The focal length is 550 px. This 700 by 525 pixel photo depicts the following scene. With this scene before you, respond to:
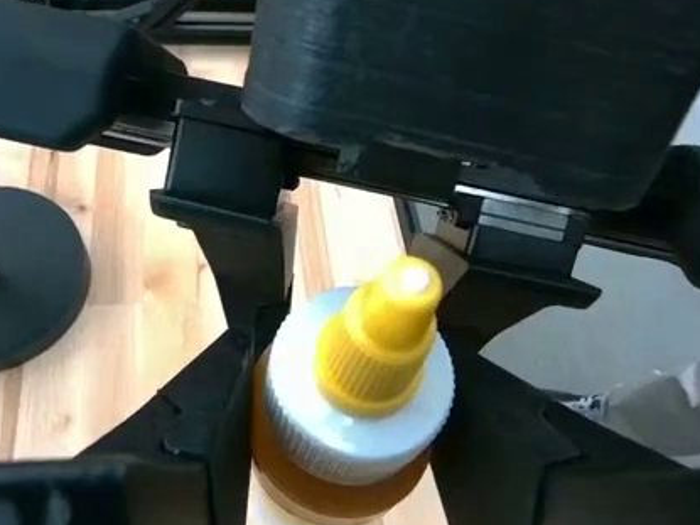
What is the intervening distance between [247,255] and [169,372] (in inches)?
12.91

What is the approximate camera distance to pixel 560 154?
0.193ft

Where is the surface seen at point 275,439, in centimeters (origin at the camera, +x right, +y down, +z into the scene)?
(-1.2, 2.7, 8.3)

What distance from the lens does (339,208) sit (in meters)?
0.509

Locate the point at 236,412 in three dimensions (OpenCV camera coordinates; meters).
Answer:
(-0.016, 0.020, 0.074)

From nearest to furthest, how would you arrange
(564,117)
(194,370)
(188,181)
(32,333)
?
1. (564,117)
2. (194,370)
3. (188,181)
4. (32,333)

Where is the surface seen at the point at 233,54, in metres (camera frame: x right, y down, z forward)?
(-0.125, -0.223, 0.573)

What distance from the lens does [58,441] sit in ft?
1.205

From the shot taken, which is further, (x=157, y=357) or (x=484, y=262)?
(x=157, y=357)

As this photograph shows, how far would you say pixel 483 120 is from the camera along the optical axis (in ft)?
0.188

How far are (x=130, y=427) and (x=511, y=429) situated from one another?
1.87 inches

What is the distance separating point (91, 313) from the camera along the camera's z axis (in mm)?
415

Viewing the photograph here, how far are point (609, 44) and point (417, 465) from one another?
6.4 cm

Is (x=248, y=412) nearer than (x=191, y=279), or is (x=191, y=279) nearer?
(x=248, y=412)

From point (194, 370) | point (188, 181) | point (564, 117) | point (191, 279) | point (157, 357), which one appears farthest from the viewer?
point (191, 279)

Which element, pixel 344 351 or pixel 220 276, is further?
pixel 220 276

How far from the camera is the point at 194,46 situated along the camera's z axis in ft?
1.866

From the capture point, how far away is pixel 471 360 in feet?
0.304

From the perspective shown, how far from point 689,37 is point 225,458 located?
0.066 meters

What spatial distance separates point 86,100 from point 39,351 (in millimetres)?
357

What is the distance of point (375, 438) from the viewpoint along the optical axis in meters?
0.078

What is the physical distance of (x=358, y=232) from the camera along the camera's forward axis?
1.646ft
